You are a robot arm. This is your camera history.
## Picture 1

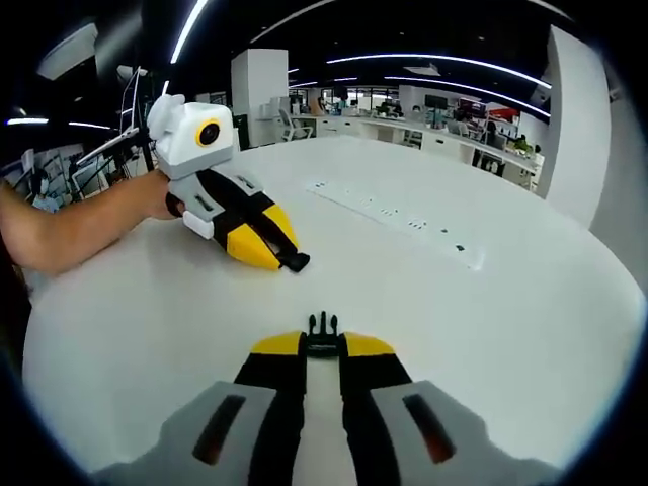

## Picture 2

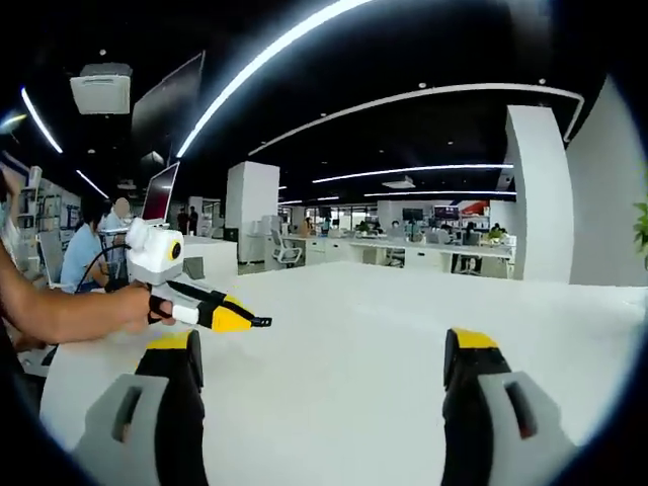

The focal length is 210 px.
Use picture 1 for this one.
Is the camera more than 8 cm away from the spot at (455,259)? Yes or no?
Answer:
Yes.
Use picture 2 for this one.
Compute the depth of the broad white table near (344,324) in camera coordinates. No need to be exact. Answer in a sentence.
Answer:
That's 38 cm.
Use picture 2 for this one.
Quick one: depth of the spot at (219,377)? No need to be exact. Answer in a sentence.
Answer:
I'd estimate 19 cm.
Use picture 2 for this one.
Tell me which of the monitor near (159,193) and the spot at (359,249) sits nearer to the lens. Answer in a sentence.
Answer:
The closer one is the monitor near (159,193).
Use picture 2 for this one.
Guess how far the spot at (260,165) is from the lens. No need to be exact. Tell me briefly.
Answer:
476 cm, roughly.
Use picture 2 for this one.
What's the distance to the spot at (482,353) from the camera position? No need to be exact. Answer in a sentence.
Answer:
I'd estimate 6 cm.
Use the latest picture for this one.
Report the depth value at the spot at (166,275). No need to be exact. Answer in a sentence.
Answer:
It's roughly 22 cm from the lens.
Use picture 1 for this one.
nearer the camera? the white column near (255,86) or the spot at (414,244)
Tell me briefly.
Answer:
The spot at (414,244), it seems.
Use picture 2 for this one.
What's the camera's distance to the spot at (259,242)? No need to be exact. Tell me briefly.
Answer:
Approximately 468 cm.
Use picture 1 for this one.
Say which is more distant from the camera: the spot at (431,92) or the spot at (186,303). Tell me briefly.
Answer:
The spot at (431,92), I'd say.
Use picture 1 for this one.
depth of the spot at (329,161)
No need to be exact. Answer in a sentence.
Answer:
The spot at (329,161) sits about 48 cm away.
